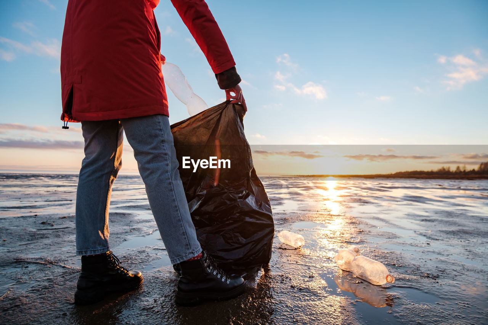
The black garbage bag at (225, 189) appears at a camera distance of 142 centimetres.
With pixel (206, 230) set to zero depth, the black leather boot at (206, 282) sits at -28 centimetres.
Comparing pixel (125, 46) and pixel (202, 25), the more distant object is pixel (202, 25).
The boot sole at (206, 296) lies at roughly 114 centimetres from the camera.
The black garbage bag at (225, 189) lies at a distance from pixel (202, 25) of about 73 centimetres.
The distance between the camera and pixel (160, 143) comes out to 114 centimetres.
